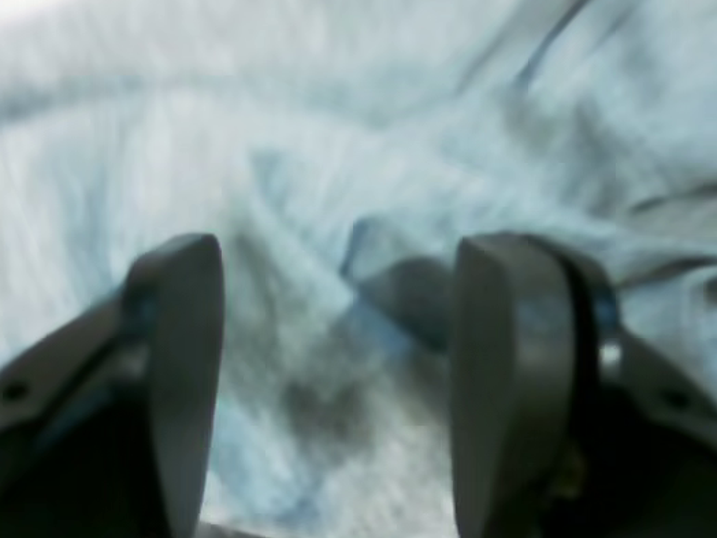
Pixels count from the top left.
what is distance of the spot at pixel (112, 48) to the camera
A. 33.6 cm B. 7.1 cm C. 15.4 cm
C
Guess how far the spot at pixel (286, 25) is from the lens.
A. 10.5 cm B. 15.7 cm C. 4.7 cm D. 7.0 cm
B
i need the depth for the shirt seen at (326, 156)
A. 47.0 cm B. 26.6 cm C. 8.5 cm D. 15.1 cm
D
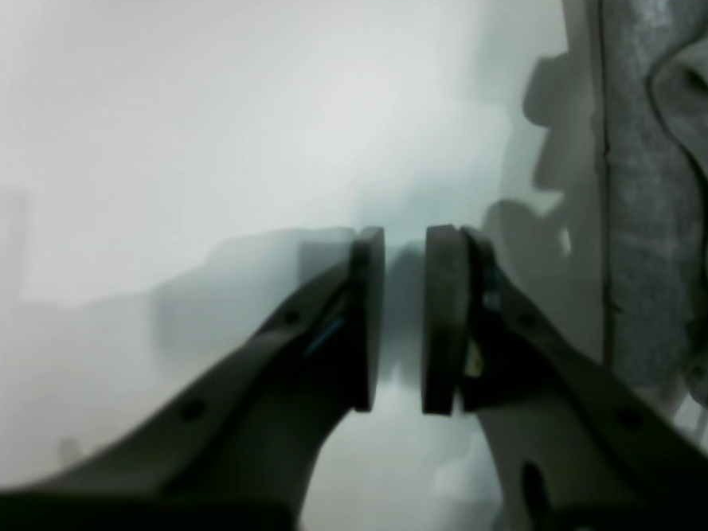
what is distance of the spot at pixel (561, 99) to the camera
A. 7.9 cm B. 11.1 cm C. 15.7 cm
C
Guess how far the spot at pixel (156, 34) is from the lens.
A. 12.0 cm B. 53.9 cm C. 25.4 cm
A
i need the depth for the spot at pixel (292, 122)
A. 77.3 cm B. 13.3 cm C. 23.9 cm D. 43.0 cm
B
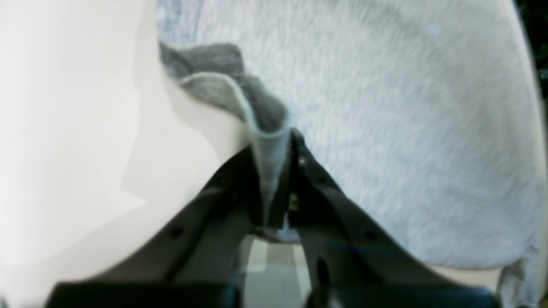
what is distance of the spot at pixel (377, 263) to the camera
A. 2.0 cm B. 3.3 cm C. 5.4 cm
C
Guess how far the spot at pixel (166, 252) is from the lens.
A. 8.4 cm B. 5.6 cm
B
